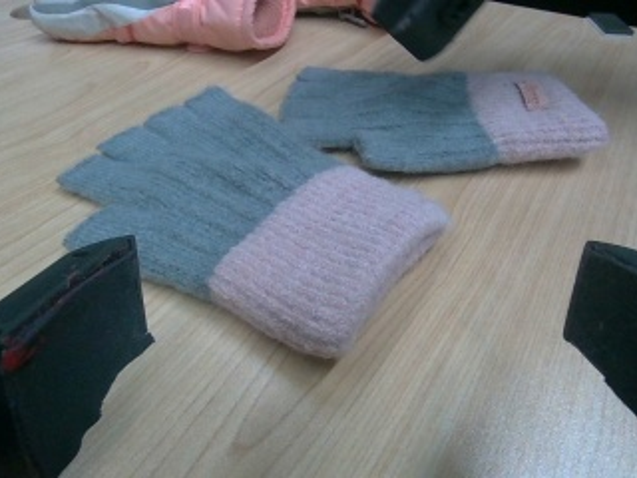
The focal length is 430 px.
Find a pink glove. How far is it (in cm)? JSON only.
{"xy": [233, 24], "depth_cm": 27.4}
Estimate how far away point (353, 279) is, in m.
0.14
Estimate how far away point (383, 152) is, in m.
0.20
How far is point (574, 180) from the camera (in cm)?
20.4
